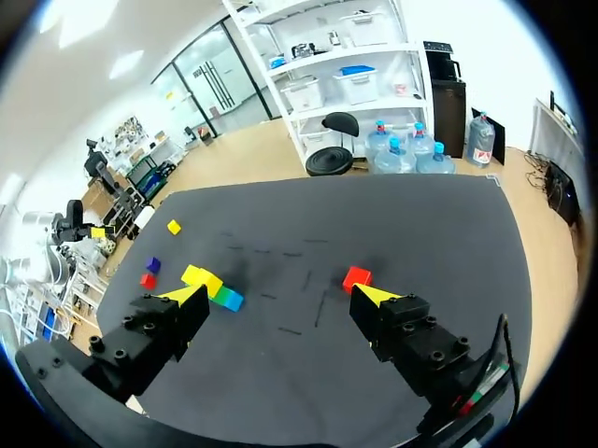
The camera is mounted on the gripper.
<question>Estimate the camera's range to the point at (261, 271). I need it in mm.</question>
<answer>346 mm</answer>
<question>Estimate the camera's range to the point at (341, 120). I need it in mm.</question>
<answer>1047 mm</answer>
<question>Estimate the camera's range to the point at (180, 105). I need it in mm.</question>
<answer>3295 mm</answer>
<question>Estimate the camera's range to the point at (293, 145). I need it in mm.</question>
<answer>2295 mm</answer>
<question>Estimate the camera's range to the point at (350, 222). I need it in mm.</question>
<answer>343 mm</answer>
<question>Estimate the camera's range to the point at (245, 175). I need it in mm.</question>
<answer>2223 mm</answer>
